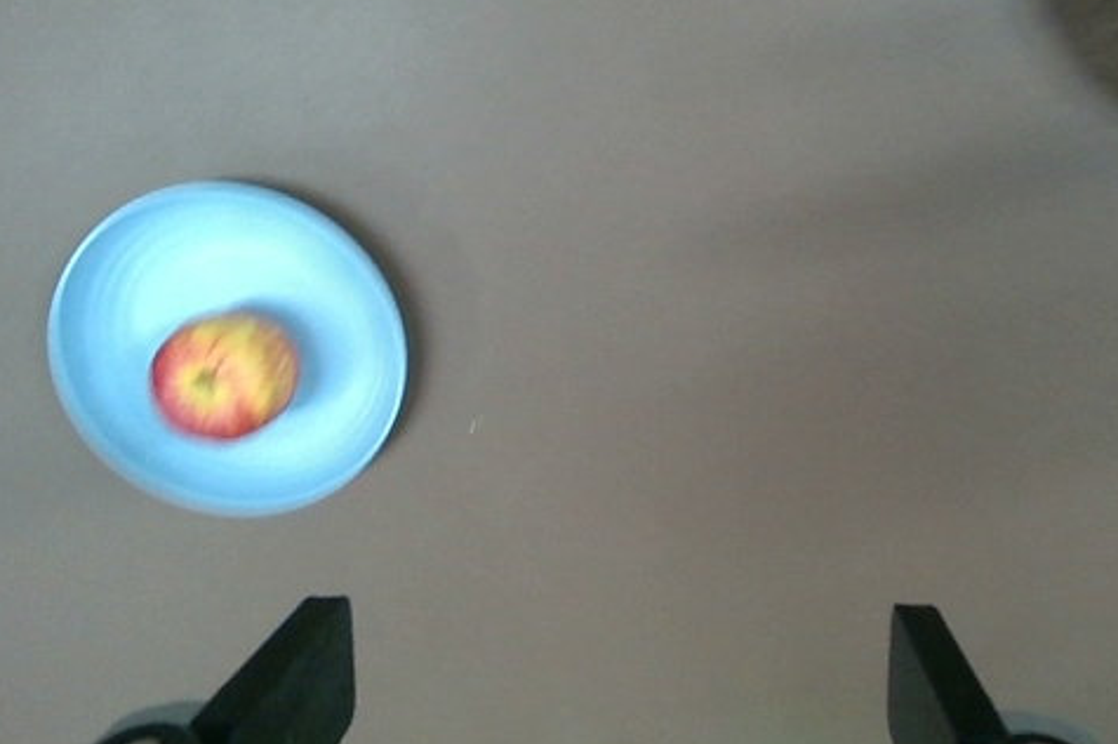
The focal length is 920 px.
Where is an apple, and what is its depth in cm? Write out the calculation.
Position in the image: (227, 370)
Opposite edges: (224, 314), (224, 439)
Size in pixels = 439 - 314 = 125 px
Physical size ≈ 6.9 cm
Distance = focal length × physical size / size in pixels = 920 × 6.9 / 125 = 50.8 cm
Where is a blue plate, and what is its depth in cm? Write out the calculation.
Position in the image: (189, 253)
Opposite edges: (101, 223), (354, 476)
Size in pixels = √((354 - 101)² + (476 - 223)²) = 358 px
Physical size ≈ 20.0 cm
Distance = focal length × physical size / size in pixels = 920 × 20.0 / 358 = 51.4 cm
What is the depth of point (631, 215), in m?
0.55
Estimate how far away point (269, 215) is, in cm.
51.7
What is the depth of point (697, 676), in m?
0.64
